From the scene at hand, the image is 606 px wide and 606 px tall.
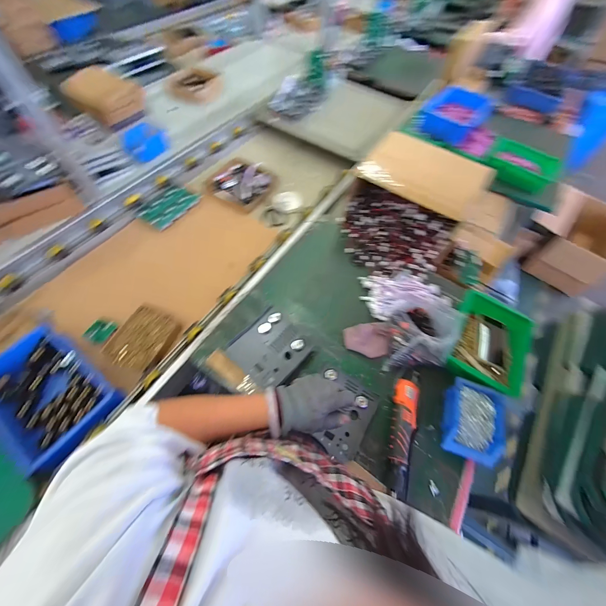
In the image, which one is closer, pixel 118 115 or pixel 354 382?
pixel 354 382

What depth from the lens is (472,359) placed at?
0.67 m

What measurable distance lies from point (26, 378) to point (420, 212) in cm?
118.0

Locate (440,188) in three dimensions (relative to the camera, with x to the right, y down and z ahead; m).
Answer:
(0.430, -0.360, 0.823)

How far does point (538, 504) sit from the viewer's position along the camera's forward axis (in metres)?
0.56

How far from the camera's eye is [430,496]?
55.4cm

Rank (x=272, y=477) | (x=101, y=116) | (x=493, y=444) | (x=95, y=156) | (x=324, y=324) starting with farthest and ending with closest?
(x=101, y=116) > (x=95, y=156) > (x=324, y=324) > (x=493, y=444) > (x=272, y=477)

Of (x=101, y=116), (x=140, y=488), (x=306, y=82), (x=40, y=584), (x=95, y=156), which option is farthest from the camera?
(x=306, y=82)

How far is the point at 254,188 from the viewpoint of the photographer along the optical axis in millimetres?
1055

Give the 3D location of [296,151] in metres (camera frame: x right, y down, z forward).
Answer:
(-0.028, -0.691, 1.201)

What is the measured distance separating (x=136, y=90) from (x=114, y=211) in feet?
2.29

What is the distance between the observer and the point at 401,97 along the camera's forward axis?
56.19 inches

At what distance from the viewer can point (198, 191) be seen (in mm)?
1040

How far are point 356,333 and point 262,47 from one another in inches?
83.03

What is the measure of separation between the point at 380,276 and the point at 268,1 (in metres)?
2.05

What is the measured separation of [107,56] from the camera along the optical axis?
4.872ft

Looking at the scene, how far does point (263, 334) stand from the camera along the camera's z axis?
0.68m

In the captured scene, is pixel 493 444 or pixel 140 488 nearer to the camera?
pixel 140 488

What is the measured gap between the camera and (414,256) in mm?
831

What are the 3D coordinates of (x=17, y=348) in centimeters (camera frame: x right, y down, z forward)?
(-72.2, 11.6, 66.4)

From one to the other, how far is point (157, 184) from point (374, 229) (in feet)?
2.77

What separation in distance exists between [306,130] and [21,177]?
105.2 cm

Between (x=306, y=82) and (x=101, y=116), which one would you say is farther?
(x=306, y=82)
